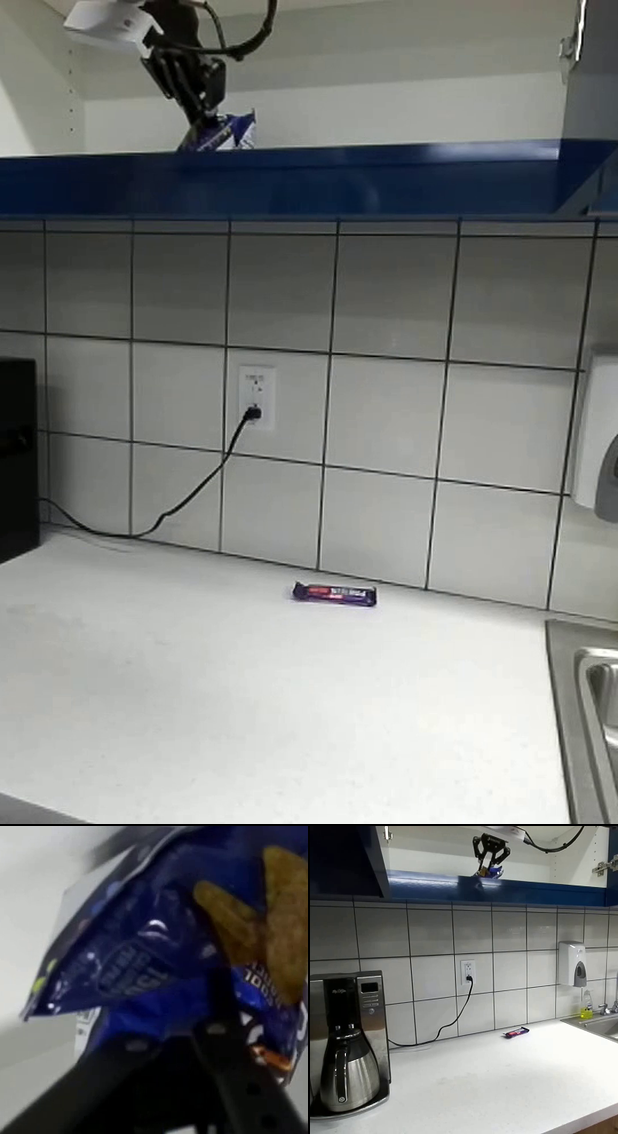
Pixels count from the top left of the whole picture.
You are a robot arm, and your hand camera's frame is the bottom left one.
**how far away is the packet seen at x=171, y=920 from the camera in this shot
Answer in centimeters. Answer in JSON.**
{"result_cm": 14.6}

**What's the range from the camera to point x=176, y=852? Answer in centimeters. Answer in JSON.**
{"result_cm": 14.5}

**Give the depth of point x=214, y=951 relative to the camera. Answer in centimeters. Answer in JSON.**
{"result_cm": 14.9}

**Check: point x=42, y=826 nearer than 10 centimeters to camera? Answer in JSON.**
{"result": false}

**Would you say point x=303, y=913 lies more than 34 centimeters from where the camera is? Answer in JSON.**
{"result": false}

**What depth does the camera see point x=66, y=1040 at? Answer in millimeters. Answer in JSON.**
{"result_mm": 388}

